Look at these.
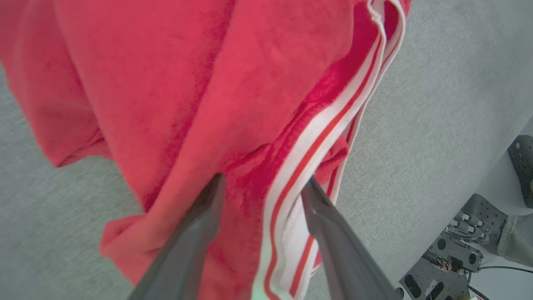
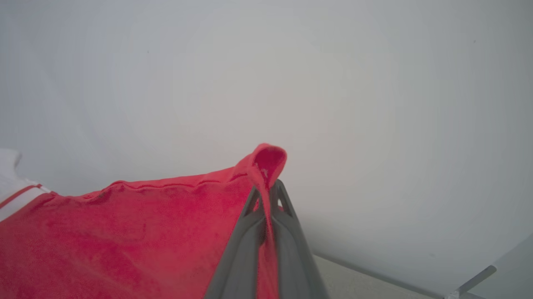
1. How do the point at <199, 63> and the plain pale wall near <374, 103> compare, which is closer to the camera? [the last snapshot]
the plain pale wall near <374, 103>
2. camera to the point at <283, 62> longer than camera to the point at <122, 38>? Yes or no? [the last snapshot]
no
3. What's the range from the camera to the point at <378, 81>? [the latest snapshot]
roughly 11 inches
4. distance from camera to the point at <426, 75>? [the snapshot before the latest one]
roughly 6 inches
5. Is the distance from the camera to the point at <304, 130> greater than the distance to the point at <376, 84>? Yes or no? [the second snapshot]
yes
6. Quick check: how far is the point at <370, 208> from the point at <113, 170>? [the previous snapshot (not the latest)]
roughly 7 inches
